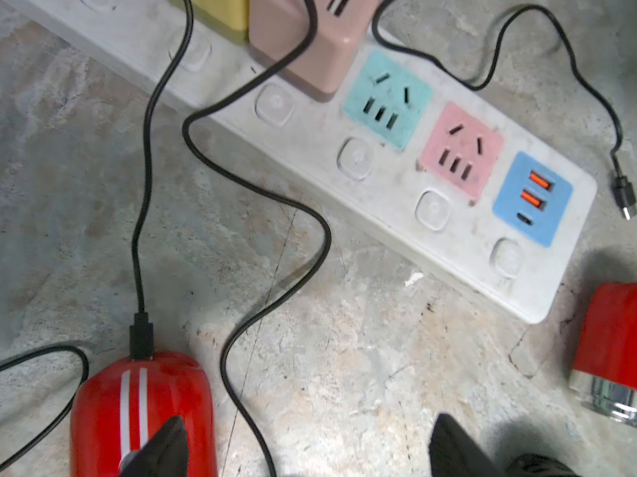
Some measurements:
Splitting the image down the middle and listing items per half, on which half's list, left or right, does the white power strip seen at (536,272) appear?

right

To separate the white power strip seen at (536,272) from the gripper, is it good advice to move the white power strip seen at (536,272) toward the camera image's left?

no

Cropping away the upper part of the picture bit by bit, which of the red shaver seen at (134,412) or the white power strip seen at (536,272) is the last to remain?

the red shaver

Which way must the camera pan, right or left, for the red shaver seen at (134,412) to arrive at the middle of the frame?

left

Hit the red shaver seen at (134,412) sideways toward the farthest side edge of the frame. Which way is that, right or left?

right

